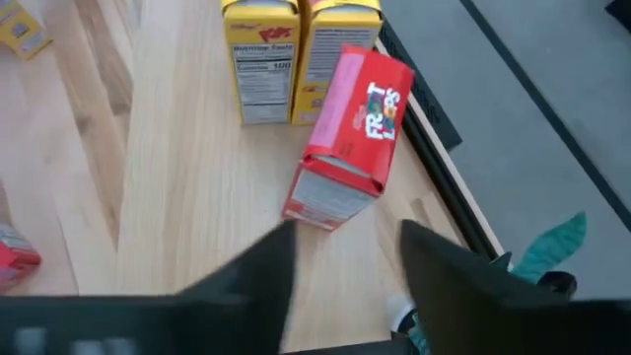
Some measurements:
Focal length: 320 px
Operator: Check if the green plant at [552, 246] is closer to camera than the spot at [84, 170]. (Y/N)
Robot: Y
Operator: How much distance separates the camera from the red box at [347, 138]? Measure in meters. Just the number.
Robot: 0.141
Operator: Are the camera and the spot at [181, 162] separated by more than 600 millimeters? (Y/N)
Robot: N
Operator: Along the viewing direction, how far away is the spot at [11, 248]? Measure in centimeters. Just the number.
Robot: 31.4
